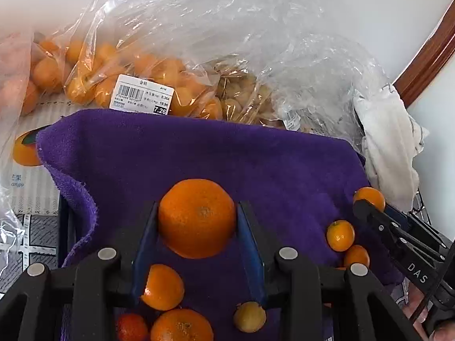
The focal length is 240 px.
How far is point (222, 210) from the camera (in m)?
0.107
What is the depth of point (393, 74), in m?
0.443
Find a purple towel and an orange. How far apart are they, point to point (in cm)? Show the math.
Purple towel: pixel (109, 161), depth ≈ 18.5 cm
Orange: pixel (197, 213), depth ≈ 10.4 cm
Offset in the image plane ≈ 7.2 cm
Depth offset = 18.5 − 10.4 = 8.1 cm
Straight-line distance = √(offset in the image plane² + depth offset²) = √(7.2² + 8.1²) = 10.8 cm
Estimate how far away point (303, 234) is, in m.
0.217
